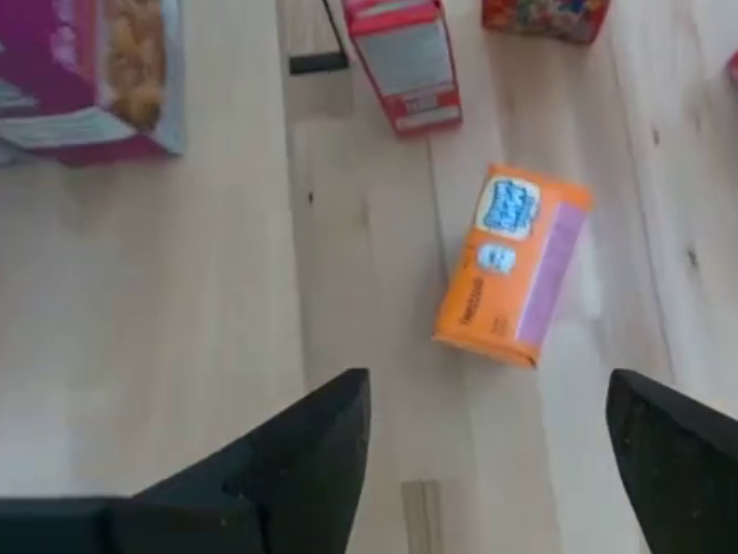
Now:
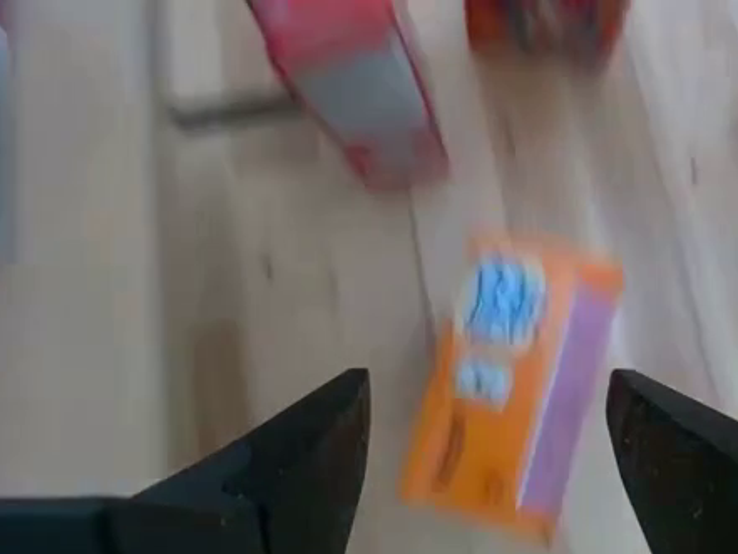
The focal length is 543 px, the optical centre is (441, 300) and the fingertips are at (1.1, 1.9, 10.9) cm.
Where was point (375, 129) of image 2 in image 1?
[411, 86]
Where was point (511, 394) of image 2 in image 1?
[514, 265]
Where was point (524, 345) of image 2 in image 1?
[523, 235]
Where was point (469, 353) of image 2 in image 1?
[486, 239]
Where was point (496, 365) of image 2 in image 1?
[503, 246]
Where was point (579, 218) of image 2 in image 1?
[564, 164]
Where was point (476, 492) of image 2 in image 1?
[488, 326]
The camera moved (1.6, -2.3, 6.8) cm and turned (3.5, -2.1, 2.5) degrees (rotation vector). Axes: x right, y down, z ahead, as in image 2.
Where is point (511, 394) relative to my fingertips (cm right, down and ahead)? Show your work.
Match in image 1: (514, 265)
Lens distortion: small
Without the rotation = (514, 265) rotated by (-3.5, 2.1, -2.5) degrees = (533, 295)
Disparity in y = 295 − 394 = -99 px
Pixels from centre = 295 − 300 = -5 px
Depth = (focal length × move down − pixels from centre × move ahead) ÷ disparity = (543 × (-2.3) − (-5) × 6.8) ÷ (-99) = (-1248.9 − (-34)) ÷ (-99) = -1214.9 ÷ (-99) = 12.3 cm
Right of the camera = (x − centre x) × depth ÷ focal length = (511 − 441) × 12.3 ÷ 543 = 1.6 cm
Down from the camera = (y − centre y) × depth ÷ focal length = (394 − 300) × 12.3 ÷ 543 = 2.1 cm
Offset = (right, down, depth) − fingertips = (1.6, 2.1, 12.3) − (1.1, 1.9, 10.9) = (0.5, 0.2, 1.4) cm
Between the fingers? maybe
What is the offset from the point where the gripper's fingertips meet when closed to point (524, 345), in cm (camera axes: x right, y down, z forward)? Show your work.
Match in image 1: (523, 235)
Lens distortion: small
Without the rotation = (523, 235) rotated by (-3.5, 2.1, -2.5) degrees = (541, 264)
Disparity in y = 264 − 345 = -81 px
Pixels from centre = 264 − 300 = -36 px
Depth = (focal length × move down − pixels from centre × move ahead) ÷ disparity = (543 × (-2.3) − (-36) × 6.8) ÷ (-81) = (-1248.9 − (-244.8)) ÷ (-81) = -1004.1 ÷ (-81) = 12.4 cm
Right of the camera = (x − centre x) × depth ÷ focal length = (524 − 441) × 12.4 ÷ 543 = 1.9 cm
Down from the camera = (y − centre y) × depth ÷ focal length = (345 − 300) × 12.4 ÷ 543 = 1.0 cm
Offset = (right, down, depth) − fingertips = (1.9, 1.0, 12.4) − (1.1, 1.9, 10.9) = (0.8, -0.9, 1.5) cm
Between the fingers? no
